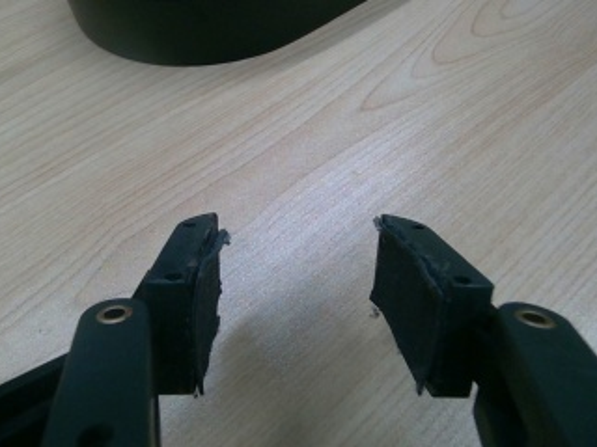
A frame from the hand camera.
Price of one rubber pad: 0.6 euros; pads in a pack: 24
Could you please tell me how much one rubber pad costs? One rubber pad costs 0.6 euros.
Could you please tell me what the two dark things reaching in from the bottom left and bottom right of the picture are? Gripper fingers
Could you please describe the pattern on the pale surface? It has a wood-grain pattern of fine, flowing lines.
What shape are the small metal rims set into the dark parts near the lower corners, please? Round, like rings
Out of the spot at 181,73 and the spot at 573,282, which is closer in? spot at 573,282
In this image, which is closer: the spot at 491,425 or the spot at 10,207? spot at 491,425
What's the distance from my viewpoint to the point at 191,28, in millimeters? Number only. 168
